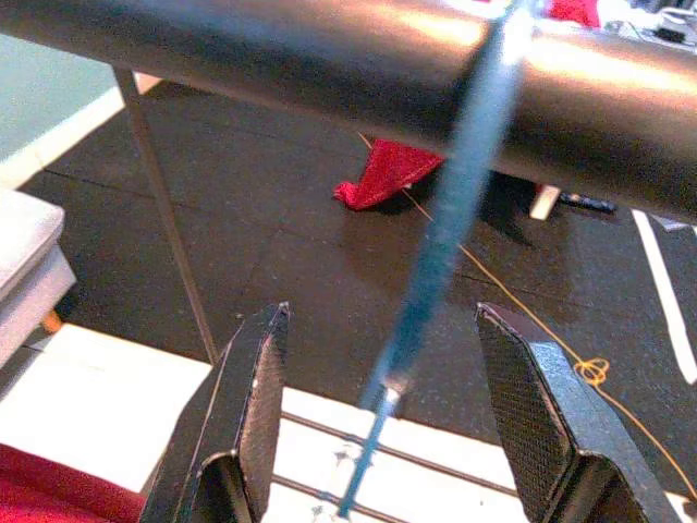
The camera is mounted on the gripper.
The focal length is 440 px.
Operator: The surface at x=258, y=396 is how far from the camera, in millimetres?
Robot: 77mm
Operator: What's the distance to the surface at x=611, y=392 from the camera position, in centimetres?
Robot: 104.1cm
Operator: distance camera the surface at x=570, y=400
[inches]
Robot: 2.9in
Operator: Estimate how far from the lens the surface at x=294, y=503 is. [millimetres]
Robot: 820mm
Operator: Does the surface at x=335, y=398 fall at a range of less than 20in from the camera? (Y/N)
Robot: N
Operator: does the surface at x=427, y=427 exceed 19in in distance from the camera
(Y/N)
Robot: Y
